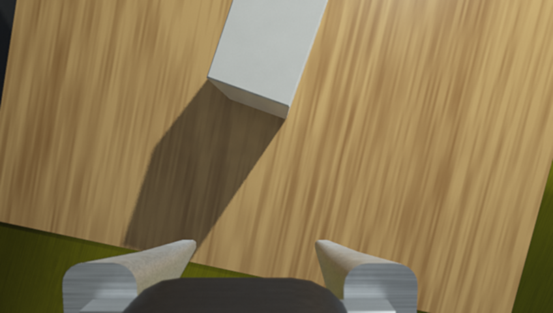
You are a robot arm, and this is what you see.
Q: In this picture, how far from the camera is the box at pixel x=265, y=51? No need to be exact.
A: Close to 13 cm.
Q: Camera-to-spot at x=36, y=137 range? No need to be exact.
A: Somewhere near 19 cm.
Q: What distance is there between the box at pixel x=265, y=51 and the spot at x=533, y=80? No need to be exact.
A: Roughly 21 cm in a straight line.
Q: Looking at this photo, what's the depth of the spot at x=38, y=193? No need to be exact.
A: Estimated at 19 cm.
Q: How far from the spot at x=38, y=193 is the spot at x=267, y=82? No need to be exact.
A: Somewhere around 21 cm.
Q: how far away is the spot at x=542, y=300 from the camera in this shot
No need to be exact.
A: Maybe 20 cm.
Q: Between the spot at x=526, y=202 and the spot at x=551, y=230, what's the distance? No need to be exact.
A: Somewhere around 3 cm.
